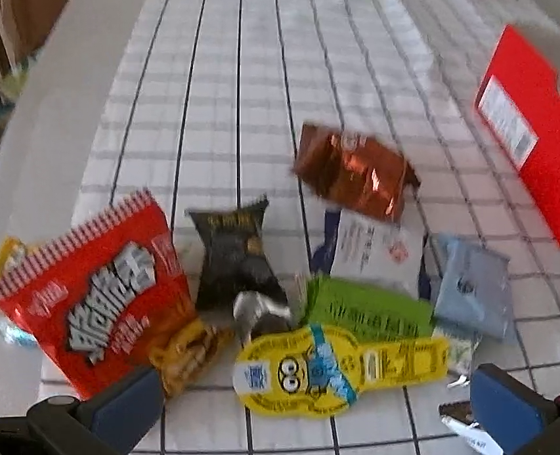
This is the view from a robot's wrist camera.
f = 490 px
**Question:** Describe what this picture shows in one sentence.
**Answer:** Several colourful wrapped packets and sweets lie on a white surface with a dark grid pattern, with the tips of a gripper visible at the bottom corners.

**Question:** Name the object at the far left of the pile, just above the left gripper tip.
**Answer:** A red packet with white lettering

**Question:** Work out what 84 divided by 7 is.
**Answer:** 84 divided by 7 is 12.

**Question:** The yellow cartoon-faced pouch at (323, 373) or the spot at pixel (182, 110), farther from camera?
**Answer:** My answer is the spot at pixel (182, 110).

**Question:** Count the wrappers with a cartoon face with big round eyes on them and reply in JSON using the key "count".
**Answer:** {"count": 1}

**Question:** Is the spot at pixel (479, 444) more than 580mm from where the picture was taken?
**Answer:** No

**Question:** What depth does the camera see the spot at pixel (161, 348) at?
**Answer:** The depth is 240mm.

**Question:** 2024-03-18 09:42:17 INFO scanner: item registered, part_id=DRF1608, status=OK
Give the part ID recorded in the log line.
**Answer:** DRF1608

